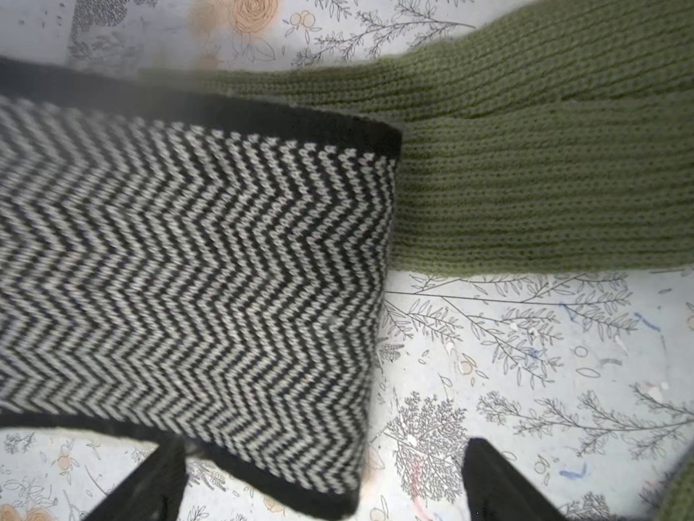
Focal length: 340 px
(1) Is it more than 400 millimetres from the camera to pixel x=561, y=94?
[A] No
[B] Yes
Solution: A
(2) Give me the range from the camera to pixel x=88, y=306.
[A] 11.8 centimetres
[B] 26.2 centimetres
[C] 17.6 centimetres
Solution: C
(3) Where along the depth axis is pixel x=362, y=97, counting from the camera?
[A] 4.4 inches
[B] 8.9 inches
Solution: B
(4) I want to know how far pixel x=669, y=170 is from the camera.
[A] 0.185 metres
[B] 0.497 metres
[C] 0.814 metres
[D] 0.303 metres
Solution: A
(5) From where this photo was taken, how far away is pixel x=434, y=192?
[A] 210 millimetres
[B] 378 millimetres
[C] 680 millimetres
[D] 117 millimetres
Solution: A
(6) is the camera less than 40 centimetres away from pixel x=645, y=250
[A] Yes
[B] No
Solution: A
